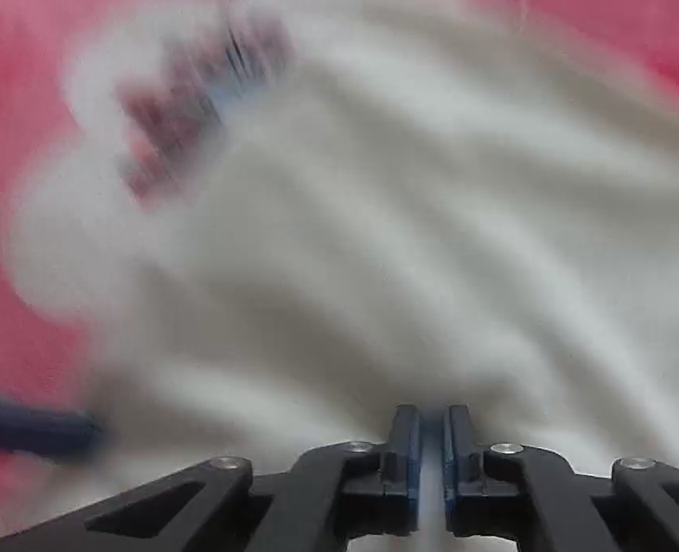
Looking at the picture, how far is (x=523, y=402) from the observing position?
0.499ft

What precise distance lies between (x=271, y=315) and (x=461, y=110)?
0.321ft

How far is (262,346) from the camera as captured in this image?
6.36 inches

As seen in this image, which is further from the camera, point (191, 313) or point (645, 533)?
point (191, 313)

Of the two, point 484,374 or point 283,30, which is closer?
point 484,374

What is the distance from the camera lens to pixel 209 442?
0.507 feet

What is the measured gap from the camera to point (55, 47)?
11.60 inches

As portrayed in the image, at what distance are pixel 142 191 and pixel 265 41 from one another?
0.108 metres

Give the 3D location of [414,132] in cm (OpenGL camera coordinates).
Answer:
(2.4, 4.7, -19.2)

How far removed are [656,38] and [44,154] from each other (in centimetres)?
36.1

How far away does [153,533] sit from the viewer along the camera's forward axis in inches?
3.03

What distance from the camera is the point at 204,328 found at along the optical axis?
164 millimetres

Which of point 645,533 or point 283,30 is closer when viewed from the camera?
point 645,533

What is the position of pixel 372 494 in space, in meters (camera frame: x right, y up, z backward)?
(0.004, -0.034, -0.089)

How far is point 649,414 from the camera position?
14.6cm

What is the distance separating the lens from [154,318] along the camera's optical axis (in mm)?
168

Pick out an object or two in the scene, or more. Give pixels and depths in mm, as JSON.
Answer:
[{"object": "cream cloth", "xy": [481, 226], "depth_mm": 177}]

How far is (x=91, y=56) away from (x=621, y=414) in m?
0.301
